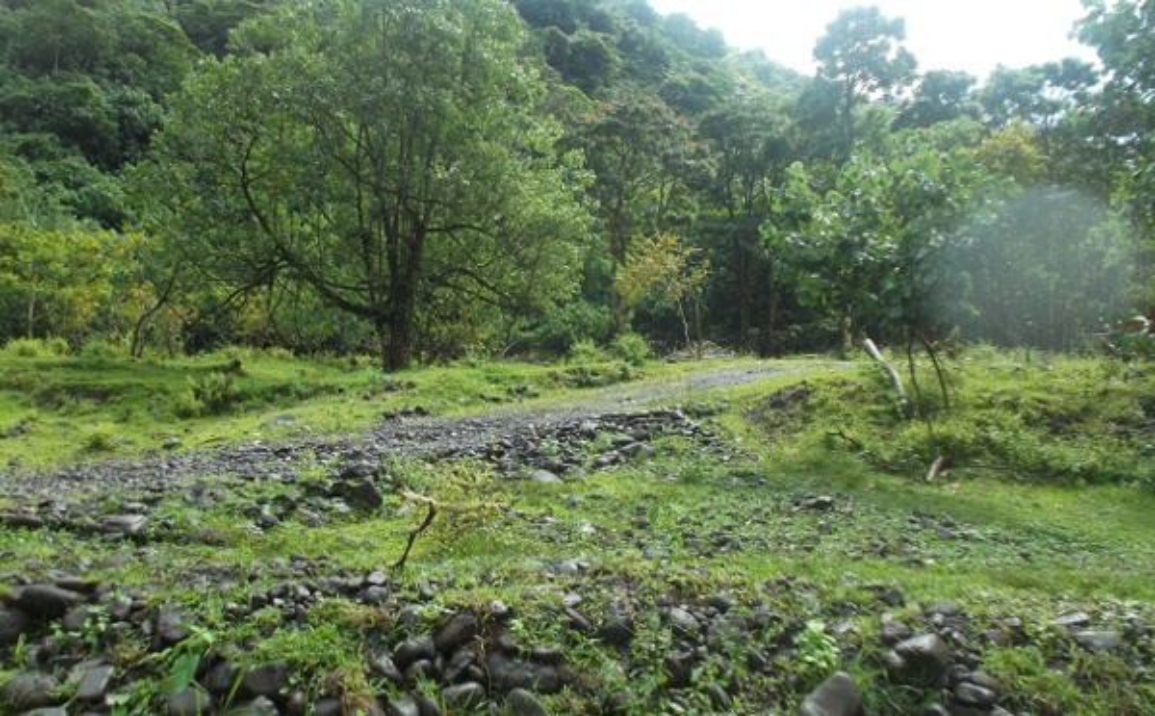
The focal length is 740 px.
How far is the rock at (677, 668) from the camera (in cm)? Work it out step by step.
Edge pixels: (678, 650), (678, 687)
Physical span ≈ 18.8 cm
Span in the image = 687 - 650 = 37 px
Depth = focal length × physical span / span in the image = 740 × 18.8 / 37 = 376.0 cm
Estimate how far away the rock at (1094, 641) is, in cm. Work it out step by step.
Edge pixels: (1072, 639), (1122, 639)
Physical span ≈ 26.8 cm
Span in the image = 1122 - 1072 = 50 px
Depth = focal length × physical span / span in the image = 740 × 26.8 / 50 = 396.6 cm
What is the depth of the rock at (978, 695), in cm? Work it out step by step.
Edge pixels: (952, 689), (997, 701)
Physical span ≈ 22.6 cm
Span in the image = √((997 - 952)² + (701 - 689)²) = 47 px
Depth = focal length × physical span / span in the image = 740 × 22.6 / 47 = 355.8 cm
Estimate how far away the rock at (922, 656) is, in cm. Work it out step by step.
Edge pixels: (894, 652), (950, 652)
Physical span ≈ 29.3 cm
Span in the image = 950 - 894 = 56 px
Depth = focal length × physical span / span in the image = 740 × 29.3 / 56 = 387.2 cm
